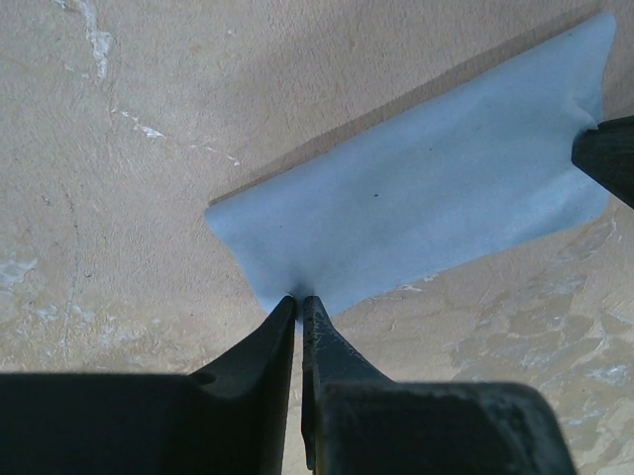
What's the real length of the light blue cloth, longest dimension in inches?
5.5

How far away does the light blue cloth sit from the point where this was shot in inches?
5.3

